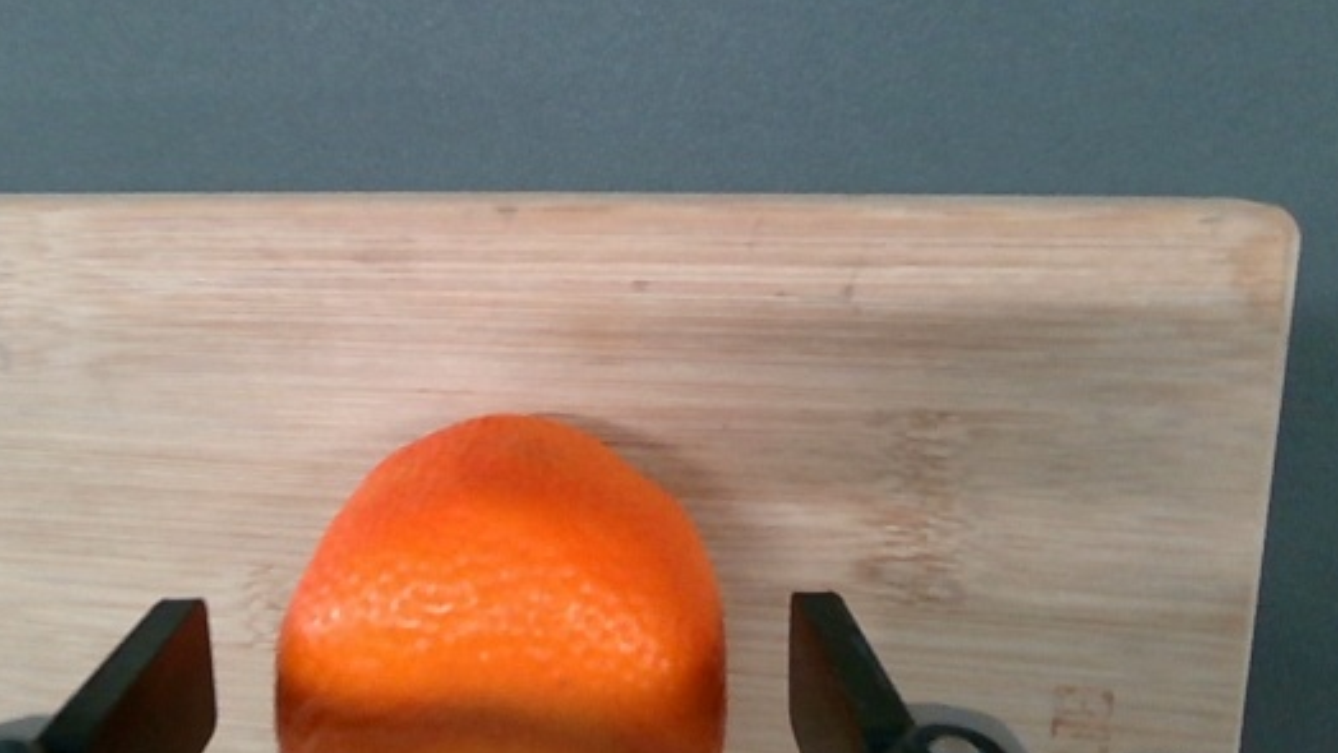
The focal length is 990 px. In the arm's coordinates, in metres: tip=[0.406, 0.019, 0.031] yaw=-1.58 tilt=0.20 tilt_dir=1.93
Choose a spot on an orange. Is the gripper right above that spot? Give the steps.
Orange: pixel (499, 657)
Where the gripper would land: (505, 660)
Offset right in the image ≈ 0.009 m
Offset up in the image ≈ 0.020 m
Image right, in the arm's axes = (cos(yaw), sin(yaw)) = (cos(-1.58), sin(-1.58)) = (-0.009, -1.000)
Image up, in the arm's axes = (-sin(yaw), cos(yaw)) = (1.000, -0.009)
Move = offset right * image right + offset up * image up = 0.009 * (-0.009, -1.000) + 0.020 * (1.000, -0.009) = (0.020, -0.009) m
New position = tip + move = (0.406, 0.019) + (0.020, -0.009) = (0.426, 0.010) m
Distance to move = sqrt(0.020^2 + (-0.009)^2) = 0.022 m
Lined up (within 0.02 m)? 0.022 >= 0.02, so no
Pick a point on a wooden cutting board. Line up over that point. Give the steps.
Wooden cutting board: pixel (34, 417)
Where the gripper would land: (505, 660)
Offset right in the image ≈ -0.103 m
Offset up in the image ≈ 0.031 m
Image right, in the arm's axes = (cos(yaw), sin(yaw)) = (cos(-1.58), sin(-1.58)) = (-0.009, -1.000)
Image up, in the arm's axes = (-sin(yaw), cos(yaw)) = (1.000, -0.009)
Move = offset right * image right + offset up * image up = -0.103 * (-0.009, -1.000) + 0.031 * (1.000, -0.009) = (0.032, 0.103) m
New position = tip + move = (0.406, 0.019) + (0.032, 0.103) = (0.438, 0.122) m
Distance to move = sqrt(0.032^2 + 0.103^2) = 0.108 m
Lined up to begin with (within 0.02 m)? 0.108 >= 0.02, so no
